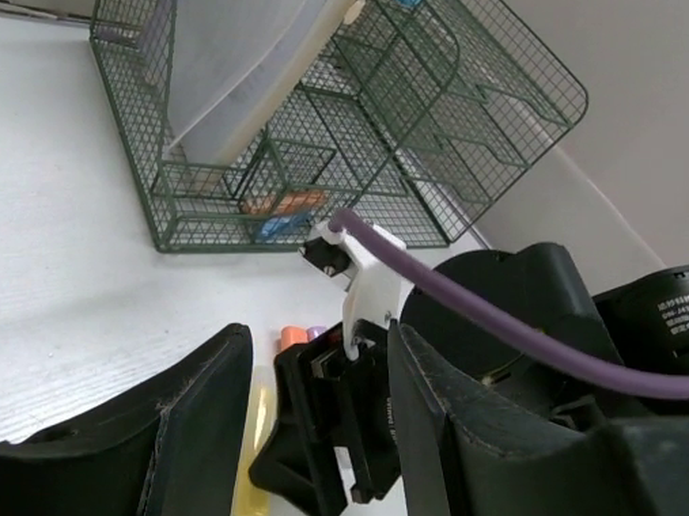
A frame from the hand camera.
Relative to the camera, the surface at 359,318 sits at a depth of 27.7 centimeters.
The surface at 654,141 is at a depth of 66.8 centimeters.
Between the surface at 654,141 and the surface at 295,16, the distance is 50.4 centimeters.
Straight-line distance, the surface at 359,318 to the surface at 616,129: 57.5 centimeters.
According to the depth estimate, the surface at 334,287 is 54.1 centimeters from the camera.
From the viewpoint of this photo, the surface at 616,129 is 69.3 centimeters away.
